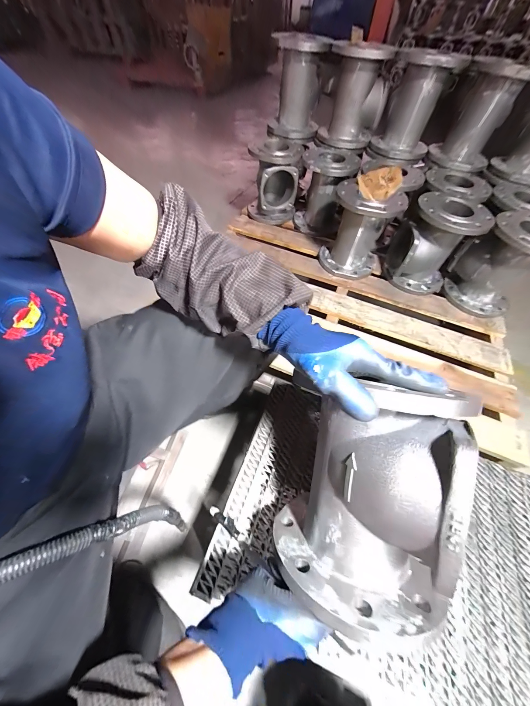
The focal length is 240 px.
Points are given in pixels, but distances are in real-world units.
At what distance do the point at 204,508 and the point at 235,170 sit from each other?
1.935m

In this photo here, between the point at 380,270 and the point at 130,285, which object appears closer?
the point at 380,270

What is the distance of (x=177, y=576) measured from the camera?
20.74 inches

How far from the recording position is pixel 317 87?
0.961 m

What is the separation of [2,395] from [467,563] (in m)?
0.667

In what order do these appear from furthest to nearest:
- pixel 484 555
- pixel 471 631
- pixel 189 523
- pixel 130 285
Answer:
pixel 130 285 > pixel 189 523 > pixel 484 555 > pixel 471 631

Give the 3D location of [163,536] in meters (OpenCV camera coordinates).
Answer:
(-0.236, 0.429, 0.565)

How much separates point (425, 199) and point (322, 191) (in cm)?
36.6

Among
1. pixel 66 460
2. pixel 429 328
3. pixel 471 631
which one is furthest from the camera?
pixel 429 328

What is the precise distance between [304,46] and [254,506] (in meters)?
1.271

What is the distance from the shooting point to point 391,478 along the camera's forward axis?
0.239m

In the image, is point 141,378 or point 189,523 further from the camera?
point 189,523

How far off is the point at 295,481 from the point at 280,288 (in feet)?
1.218

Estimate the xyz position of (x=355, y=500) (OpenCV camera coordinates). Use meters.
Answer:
(0.098, 0.161, 0.264)

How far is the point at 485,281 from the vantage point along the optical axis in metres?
0.756

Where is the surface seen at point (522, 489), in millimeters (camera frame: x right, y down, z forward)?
(495, 263, 467)

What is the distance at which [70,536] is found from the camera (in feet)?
0.895

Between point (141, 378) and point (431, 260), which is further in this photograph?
point (431, 260)

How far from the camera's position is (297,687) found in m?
0.405

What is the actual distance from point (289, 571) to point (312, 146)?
1.313 meters

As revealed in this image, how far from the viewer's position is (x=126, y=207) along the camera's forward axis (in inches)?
9.59

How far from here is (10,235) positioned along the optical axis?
0.162 meters

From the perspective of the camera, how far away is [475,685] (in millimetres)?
334
